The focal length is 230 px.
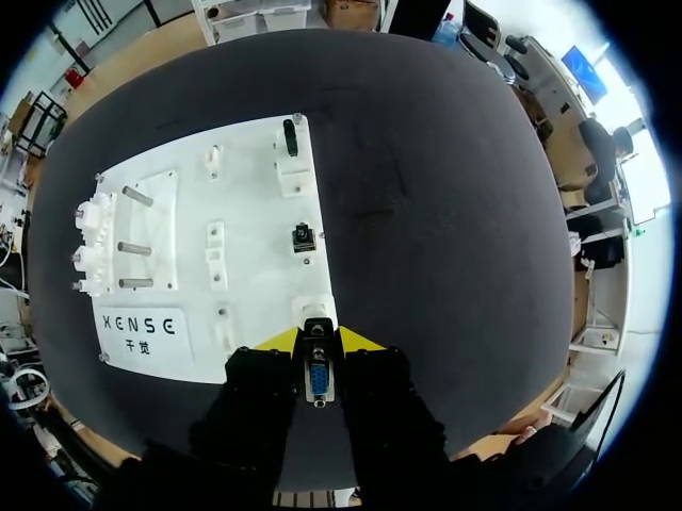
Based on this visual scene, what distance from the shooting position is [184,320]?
0.549 ft

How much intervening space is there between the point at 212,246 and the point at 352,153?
157 millimetres

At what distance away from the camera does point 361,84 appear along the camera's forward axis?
0.223 metres

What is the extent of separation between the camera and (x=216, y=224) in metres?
0.180

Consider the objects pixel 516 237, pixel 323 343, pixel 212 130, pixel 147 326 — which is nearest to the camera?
pixel 323 343

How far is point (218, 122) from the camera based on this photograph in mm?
202

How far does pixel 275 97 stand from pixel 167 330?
27.1 cm

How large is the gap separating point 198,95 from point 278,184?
0.190 m

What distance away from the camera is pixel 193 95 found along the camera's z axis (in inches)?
8.05

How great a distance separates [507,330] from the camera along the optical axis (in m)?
0.202

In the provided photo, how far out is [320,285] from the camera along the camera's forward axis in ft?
0.600

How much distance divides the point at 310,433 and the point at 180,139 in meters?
0.341

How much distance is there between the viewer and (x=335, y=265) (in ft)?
0.637

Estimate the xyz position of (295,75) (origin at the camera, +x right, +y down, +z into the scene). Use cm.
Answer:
(-4.1, -21.7, 21.8)

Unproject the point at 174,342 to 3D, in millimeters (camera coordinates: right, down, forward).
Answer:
(-145, 88, 163)

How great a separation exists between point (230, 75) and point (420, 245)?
0.315 m

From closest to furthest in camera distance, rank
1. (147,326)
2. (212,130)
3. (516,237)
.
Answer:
(147,326) < (212,130) < (516,237)

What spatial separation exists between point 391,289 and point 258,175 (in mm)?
158

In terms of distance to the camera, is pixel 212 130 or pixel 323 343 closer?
pixel 323 343

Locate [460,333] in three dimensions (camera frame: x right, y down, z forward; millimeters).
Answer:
(140, 90, 197)

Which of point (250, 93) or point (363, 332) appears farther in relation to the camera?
point (250, 93)

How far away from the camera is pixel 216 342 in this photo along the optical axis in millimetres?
169

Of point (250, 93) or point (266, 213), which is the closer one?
point (266, 213)
